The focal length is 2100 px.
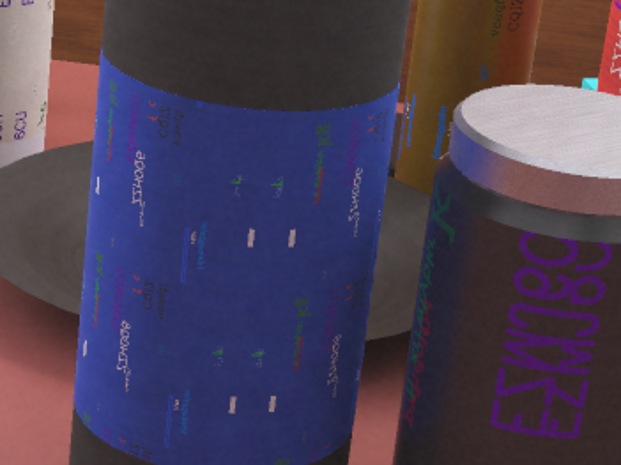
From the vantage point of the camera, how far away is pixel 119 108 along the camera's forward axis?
0.595m

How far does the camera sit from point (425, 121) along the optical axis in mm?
905

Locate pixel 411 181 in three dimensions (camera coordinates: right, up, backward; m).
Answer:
(0.044, 0.023, -0.919)

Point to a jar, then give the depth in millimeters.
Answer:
(540, 354), 591 millimeters

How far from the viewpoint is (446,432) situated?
0.613 meters

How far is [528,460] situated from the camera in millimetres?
604

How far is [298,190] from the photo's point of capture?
23.17 inches

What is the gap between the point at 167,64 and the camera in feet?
1.895

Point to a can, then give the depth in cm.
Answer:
(469,23), 88.1 cm

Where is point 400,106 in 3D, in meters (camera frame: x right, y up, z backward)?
(0.046, 0.064, -1.065)

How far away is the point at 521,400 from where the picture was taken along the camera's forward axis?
59.7 cm

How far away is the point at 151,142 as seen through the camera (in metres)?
0.588
